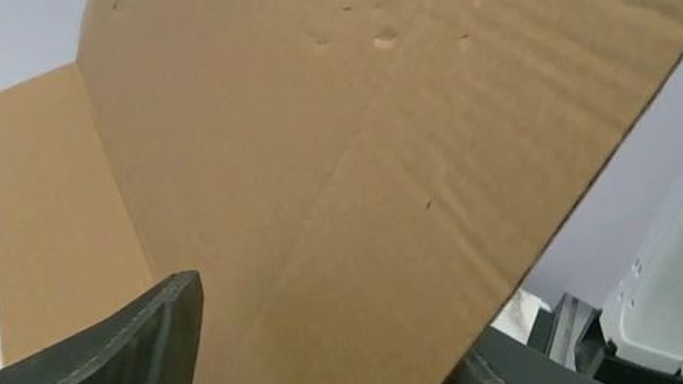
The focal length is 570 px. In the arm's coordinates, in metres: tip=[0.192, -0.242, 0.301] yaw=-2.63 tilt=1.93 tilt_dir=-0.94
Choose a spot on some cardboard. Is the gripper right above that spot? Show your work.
Cardboard: pixel (352, 81)
Spot straight below the gripper: below the picture
Error right in the picture ≈ -0.005 m
Error up in the picture ≈ 0.001 m
Picture right, in the arm's axes = (cos(yaw), sin(yaw)) = (cos(-2.63), sin(-2.63)) = (-0.872, -0.490)
Picture up, in the arm's axes = (-sin(yaw), cos(yaw)) = (0.490, -0.872)
Move = error right * picture right + error up * picture up = -0.005 * (-0.872, -0.490) + 0.001 * (0.490, -0.872) = (0.005, 0.002) m
Target = tip + move = (0.192, -0.242) + (0.005, 0.002) = (0.197, -0.240) m
Distance to move = sqrt(0.005^2 + 0.002^2) = 0.005 m
Lined up (within 0.02 m)? 0.005 < 0.02, so yes
